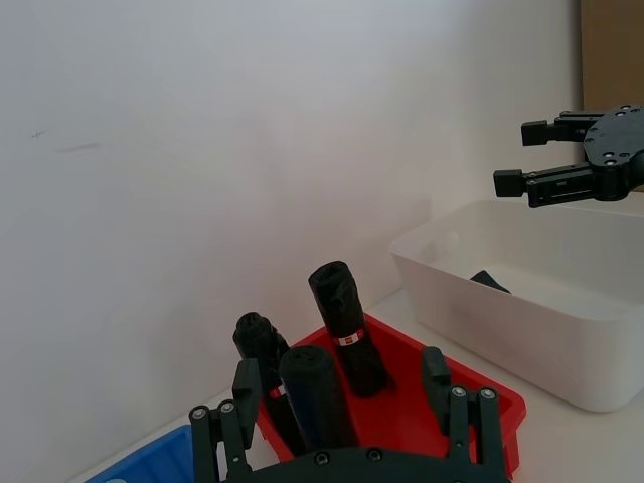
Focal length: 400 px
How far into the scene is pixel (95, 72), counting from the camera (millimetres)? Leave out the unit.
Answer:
408
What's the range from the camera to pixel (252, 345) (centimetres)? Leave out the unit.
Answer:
35.2
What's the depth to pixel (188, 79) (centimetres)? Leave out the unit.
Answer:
45.2
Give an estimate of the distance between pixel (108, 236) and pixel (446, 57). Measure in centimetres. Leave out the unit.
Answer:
54.8
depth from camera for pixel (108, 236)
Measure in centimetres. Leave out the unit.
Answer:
43.7
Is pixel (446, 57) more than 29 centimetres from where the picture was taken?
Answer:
yes
